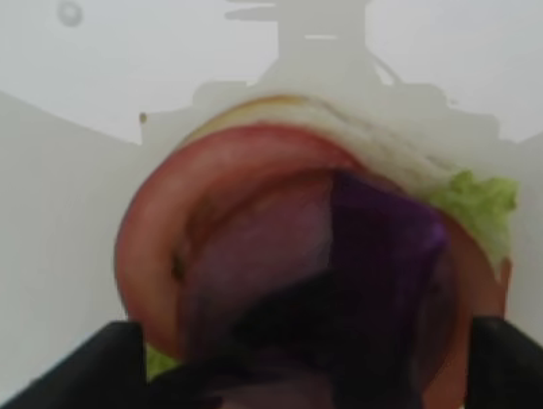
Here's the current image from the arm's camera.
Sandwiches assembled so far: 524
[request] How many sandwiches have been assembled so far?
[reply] 524 sandwiches
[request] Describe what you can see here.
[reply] A stack of food with red tomato-like slices, a pink round layer, green leaf and a dark purple piece sits on a pale surface, with dark gripper parts at the bottom of the view.
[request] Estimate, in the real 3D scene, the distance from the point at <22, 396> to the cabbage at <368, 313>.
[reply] ~6.0 cm
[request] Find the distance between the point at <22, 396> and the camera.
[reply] ~9.1 cm
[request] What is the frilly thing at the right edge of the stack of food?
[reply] A green lettuce-like leaf
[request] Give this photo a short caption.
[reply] Layered sandwich seen from above
